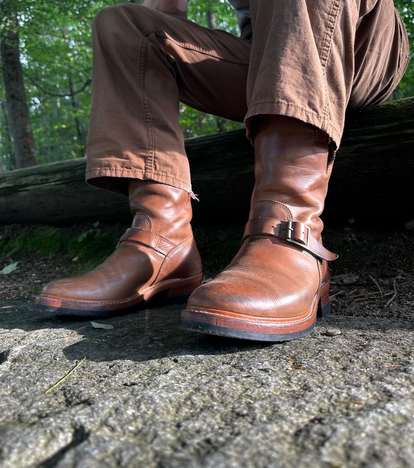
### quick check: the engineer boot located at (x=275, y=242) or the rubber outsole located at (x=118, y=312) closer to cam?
The engineer boot

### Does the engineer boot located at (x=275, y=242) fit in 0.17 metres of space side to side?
Yes

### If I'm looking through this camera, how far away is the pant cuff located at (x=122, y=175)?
Roughly 0.894 metres

